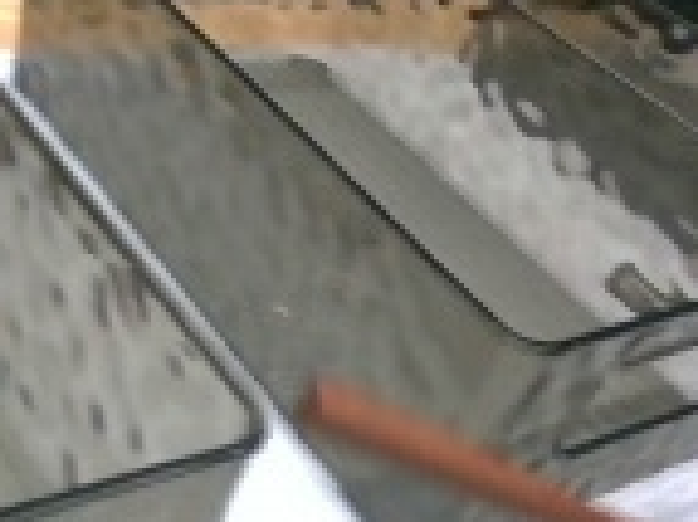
1. i need the depth for pixel [578, 339]
I need it in millimetres.
236mm
2. How far into the scene is pixel [666, 129], counting from the camera? I need it in millimetres.
366mm
3. How much distance separates the camera from pixel [21, 163]? I need it in millimetres.
241mm
4. Judge whether the chopstick at [500, 490] lies more than 400mm away from the camera. Yes or no?
No
5. Which is at less depth: pixel [475, 241] or pixel [241, 519]?
Pixel [241, 519]
